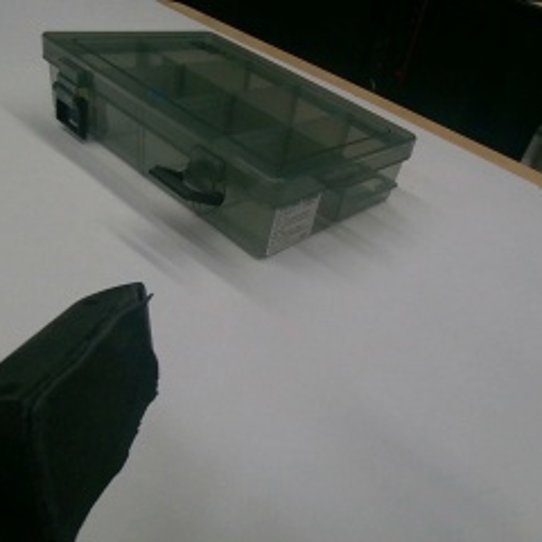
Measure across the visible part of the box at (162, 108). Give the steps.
Physical span ≈ 21.2 cm
Endpoints: (44, 49), (363, 209)
Span in pixels = √((363 - 44)² + (209 - 49)²) = 357 px
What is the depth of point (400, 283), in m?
0.262
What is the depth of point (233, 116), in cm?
30.1
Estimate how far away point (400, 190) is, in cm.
35.2
